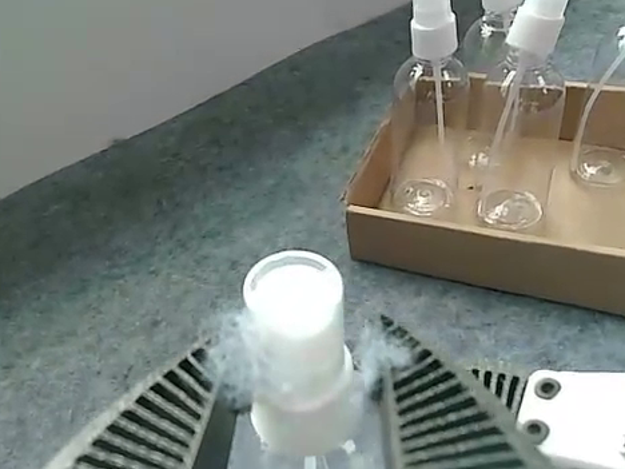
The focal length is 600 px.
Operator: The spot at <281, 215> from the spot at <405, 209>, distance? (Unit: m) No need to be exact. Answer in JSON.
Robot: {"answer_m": 0.08}
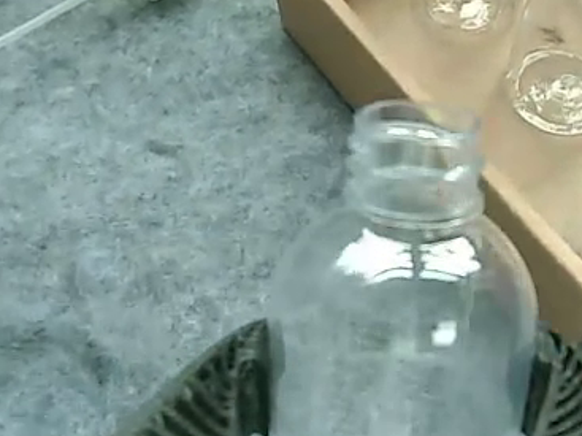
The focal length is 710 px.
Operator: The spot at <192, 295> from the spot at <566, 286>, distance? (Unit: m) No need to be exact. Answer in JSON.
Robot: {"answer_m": 0.11}
